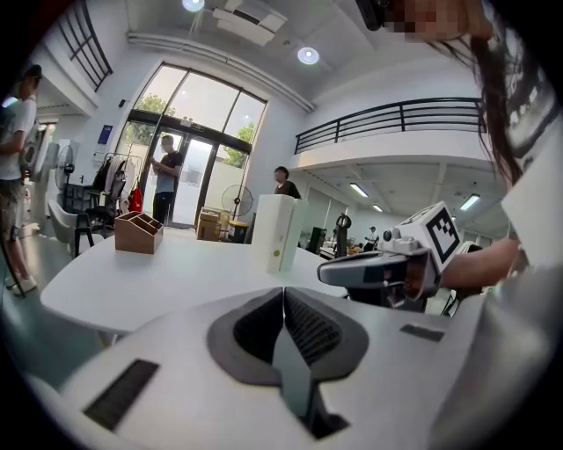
Q: What's the depth of point (327, 105) in this frame?
A. 2.0 metres
B. 3.1 metres
A: B.
Q: Find the distance between point (178, 123) and the camera.
A. 4.6 metres
B. 2.3 metres
C. 9.2 metres
A: B.
Q: Is point (273, 152) out past 2 metres from the camera?
A. No
B. Yes
A: B.
Q: Between point (317, 242) and point (269, 239), which is nearer the lens?
A. point (317, 242)
B. point (269, 239)
A: B.
Q: how far is it point (301, 103) to point (178, 123)
A. 3.7 metres
B. 1.9 metres
C. 7.3 metres
A: A.
Q: What's the camera depth reading for point (301, 103)?
A. 5.4 metres
B. 2.2 metres
C. 3.5 metres
D. 8.4 metres
A: C.
